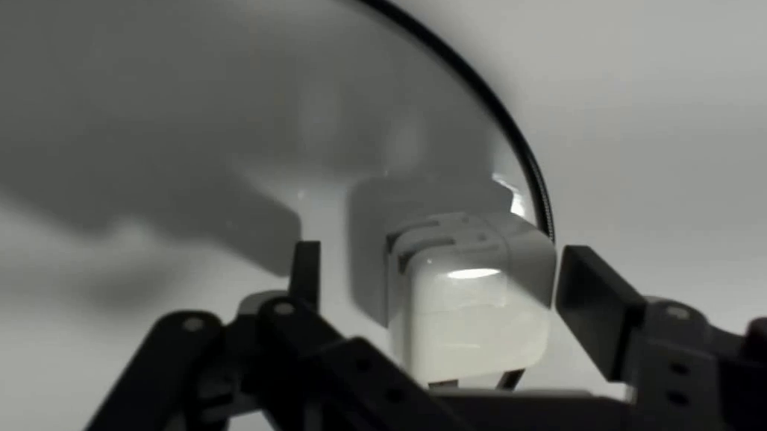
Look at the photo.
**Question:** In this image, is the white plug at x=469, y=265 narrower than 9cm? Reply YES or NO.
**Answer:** YES

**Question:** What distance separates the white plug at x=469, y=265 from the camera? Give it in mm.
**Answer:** 156mm

